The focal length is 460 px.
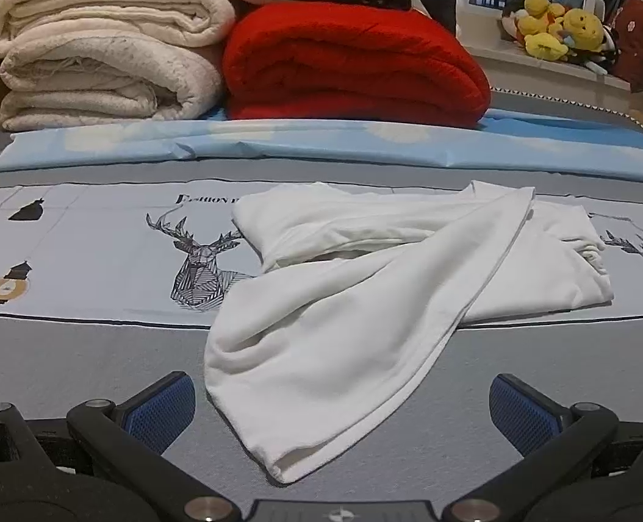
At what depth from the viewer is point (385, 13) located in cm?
87.0

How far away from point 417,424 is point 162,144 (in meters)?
0.635

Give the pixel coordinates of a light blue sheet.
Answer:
[357,147]

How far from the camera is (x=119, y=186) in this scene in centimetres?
62.3

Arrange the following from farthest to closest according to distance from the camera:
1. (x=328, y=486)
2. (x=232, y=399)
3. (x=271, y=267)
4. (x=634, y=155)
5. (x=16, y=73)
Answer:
(x=634, y=155) → (x=16, y=73) → (x=271, y=267) → (x=232, y=399) → (x=328, y=486)

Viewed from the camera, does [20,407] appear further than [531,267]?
No

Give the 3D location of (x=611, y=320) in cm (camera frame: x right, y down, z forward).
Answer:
(30.1, 6.1, 40.3)

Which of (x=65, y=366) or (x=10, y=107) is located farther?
(x=10, y=107)

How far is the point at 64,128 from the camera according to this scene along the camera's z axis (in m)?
0.783

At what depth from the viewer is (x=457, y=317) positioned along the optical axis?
40.2 centimetres

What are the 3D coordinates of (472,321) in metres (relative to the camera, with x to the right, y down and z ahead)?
(0.141, 0.057, 0.408)

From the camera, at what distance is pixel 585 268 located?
0.482m

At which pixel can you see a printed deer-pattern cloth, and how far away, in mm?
[82, 244], 482 mm

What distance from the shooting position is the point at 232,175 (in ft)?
2.177

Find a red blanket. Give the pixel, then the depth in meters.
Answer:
(351, 67), 0.851 meters

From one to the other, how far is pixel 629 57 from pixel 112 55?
5.474 feet

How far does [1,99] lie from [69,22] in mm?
303

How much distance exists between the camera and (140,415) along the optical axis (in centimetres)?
9.9

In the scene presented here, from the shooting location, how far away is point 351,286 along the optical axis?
0.446m

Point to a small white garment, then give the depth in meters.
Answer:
[387, 281], 0.443 meters

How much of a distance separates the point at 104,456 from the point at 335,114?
2.984 feet
